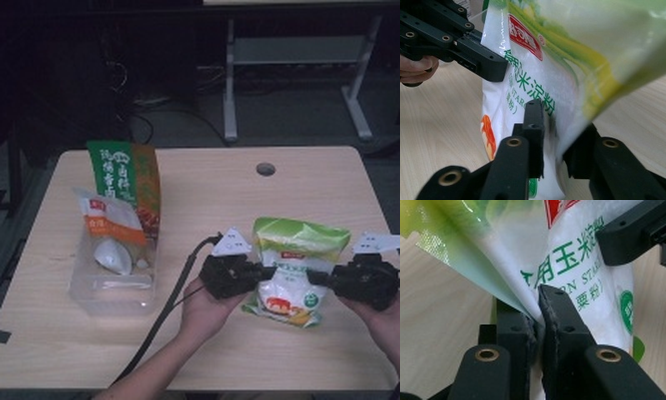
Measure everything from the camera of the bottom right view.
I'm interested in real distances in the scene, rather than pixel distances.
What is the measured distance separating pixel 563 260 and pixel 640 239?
50mm

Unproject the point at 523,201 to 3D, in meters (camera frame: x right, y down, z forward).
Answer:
(-0.003, -0.030, 0.087)

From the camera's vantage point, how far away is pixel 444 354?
18.6 cm

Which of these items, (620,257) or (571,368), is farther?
(620,257)

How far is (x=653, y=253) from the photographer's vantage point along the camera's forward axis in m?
0.34

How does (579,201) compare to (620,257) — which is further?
(620,257)

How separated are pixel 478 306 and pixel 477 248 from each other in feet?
0.47

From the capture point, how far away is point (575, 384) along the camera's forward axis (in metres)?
0.08

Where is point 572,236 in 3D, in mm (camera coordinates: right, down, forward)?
(15, -24, 109)

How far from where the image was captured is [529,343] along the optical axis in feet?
0.27

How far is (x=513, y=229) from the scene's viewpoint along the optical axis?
8.7 centimetres

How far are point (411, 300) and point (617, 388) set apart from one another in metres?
0.18

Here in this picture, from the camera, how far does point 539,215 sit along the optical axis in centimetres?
9.2

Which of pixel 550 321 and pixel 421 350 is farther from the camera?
pixel 421 350

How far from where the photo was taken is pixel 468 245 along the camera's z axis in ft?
0.27

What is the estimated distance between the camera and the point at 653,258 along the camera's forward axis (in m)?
0.33

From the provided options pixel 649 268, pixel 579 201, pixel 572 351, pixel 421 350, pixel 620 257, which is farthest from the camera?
pixel 649 268

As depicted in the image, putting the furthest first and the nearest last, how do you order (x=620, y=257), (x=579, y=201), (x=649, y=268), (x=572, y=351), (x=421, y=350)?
(x=649, y=268), (x=421, y=350), (x=620, y=257), (x=579, y=201), (x=572, y=351)

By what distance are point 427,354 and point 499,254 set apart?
0.411 ft

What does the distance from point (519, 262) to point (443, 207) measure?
0.03m

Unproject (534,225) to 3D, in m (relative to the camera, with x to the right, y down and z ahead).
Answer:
(0.000, -0.024, 0.092)

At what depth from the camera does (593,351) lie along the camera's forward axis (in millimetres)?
74
